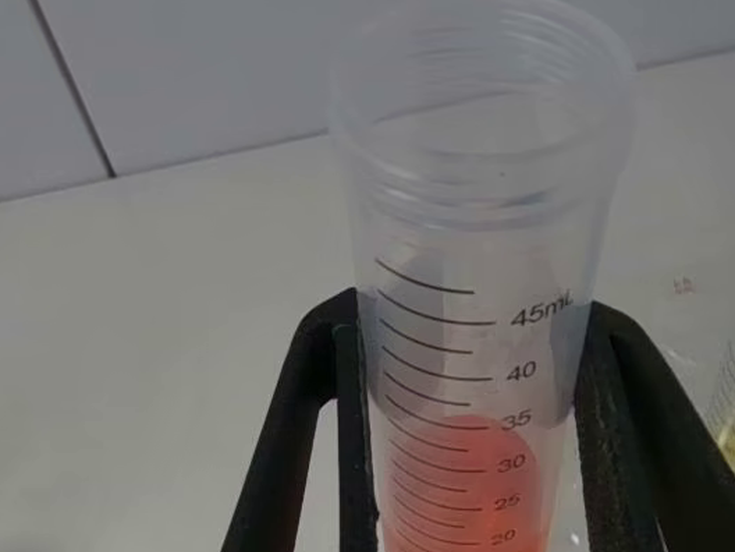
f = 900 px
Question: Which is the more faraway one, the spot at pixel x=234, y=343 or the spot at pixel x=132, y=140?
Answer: The spot at pixel x=132, y=140.

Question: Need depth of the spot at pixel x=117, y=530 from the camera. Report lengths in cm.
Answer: Around 32.9 cm.

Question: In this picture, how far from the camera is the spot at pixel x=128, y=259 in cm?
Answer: Around 41.8 cm.

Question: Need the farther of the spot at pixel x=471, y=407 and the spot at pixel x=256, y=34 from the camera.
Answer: The spot at pixel x=256, y=34.

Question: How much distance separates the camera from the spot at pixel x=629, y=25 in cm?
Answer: Around 44.6 cm.

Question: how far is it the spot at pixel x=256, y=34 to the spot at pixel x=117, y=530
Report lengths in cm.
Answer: Around 22.1 cm.

